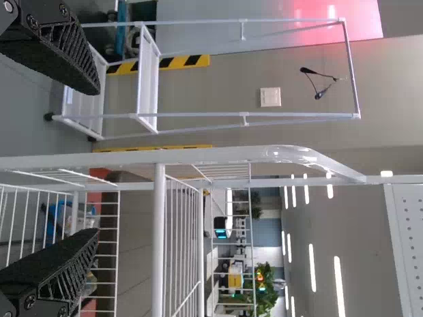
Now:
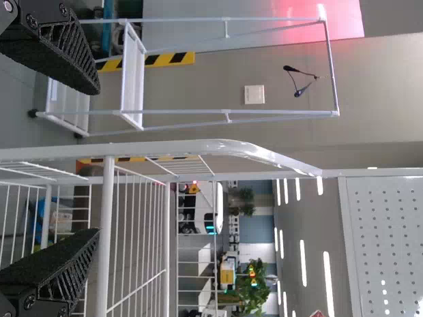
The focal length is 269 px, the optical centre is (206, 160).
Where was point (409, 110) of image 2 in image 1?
out of view
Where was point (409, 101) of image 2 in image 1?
out of view
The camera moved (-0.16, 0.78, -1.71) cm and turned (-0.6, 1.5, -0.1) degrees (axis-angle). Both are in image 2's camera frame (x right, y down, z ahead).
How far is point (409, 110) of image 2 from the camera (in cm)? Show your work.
Same point in image 1: out of view, so can't triangulate
Depth ~ 148.6 cm
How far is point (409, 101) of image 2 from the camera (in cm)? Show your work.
Same point in image 1: out of view, so can't triangulate
Depth ~ 149.7 cm
